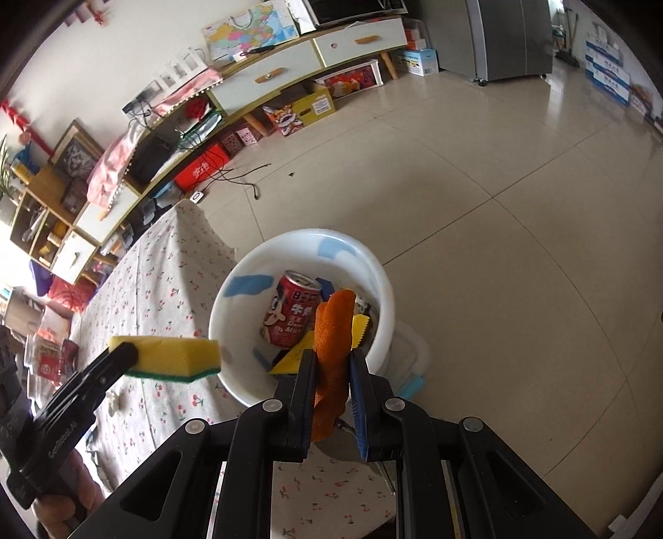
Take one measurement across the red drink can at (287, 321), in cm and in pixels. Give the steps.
True size ≈ 9.2 cm
Edge pixels: (277, 346), (306, 276)
Size in pixels = √((306 − 277)² + (346 − 276)²) = 76 px
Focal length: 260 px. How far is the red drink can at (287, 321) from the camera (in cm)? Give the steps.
Depth = focal length × true size / size in pixels = 260 × 9.2 / 76 = 31.5 cm
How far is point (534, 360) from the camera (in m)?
0.38
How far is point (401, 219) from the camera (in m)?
0.61
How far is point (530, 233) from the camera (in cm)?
48.1
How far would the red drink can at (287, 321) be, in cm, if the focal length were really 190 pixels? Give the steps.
Depth = focal length × true size / size in pixels = 190 × 9.2 / 76 = 23.0 cm
